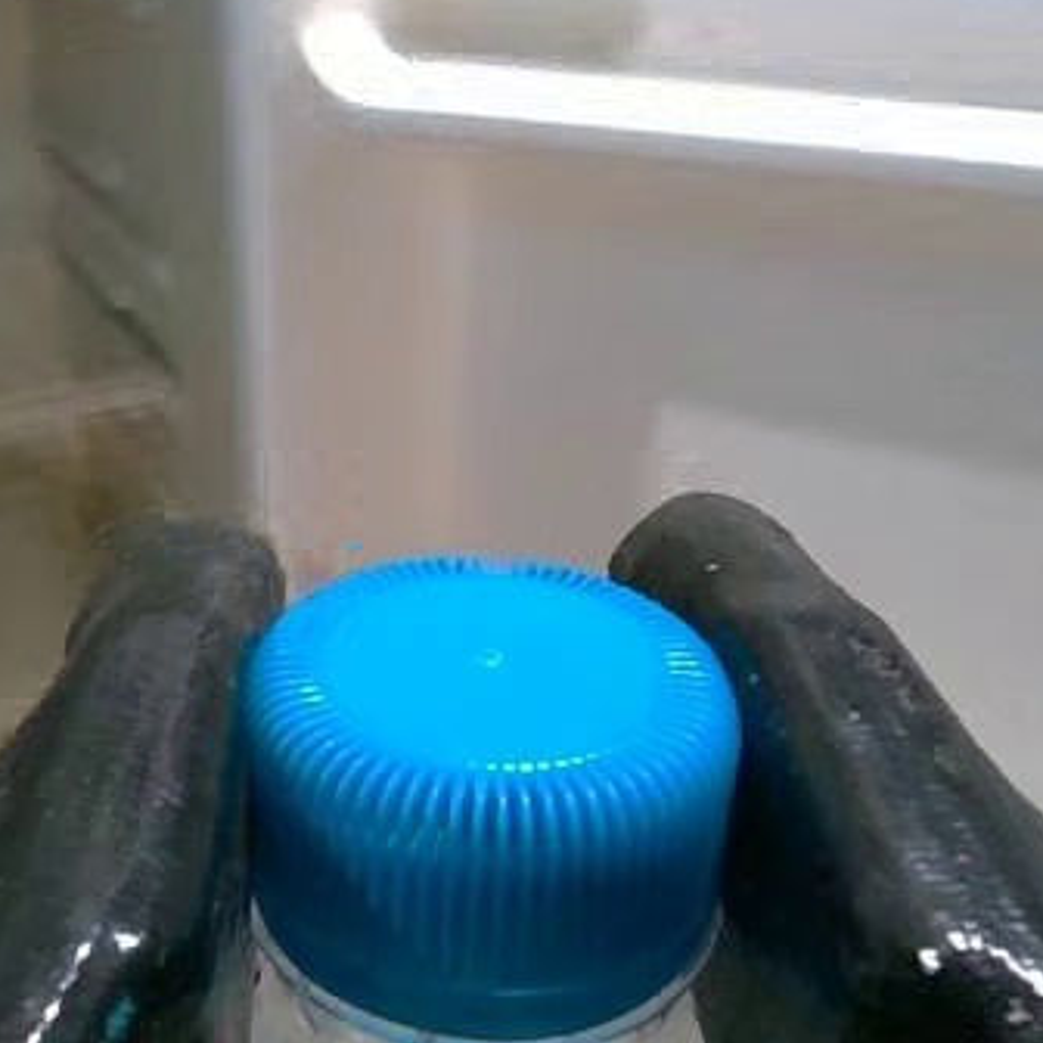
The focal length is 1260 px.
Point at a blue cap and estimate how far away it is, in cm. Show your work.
Pixel: (492, 740)
Opposite edges: (252, 799), (727, 799)
Span in pixels = 727 − 252 = 475 px
Actual span ≈ 2.6 cm
Depth = focal length × actual span ÷ span in pixels = 1260 × 2.6 ÷ 475 = 6.9 cm
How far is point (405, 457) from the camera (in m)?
0.39
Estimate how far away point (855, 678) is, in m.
0.07
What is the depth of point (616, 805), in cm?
6.6
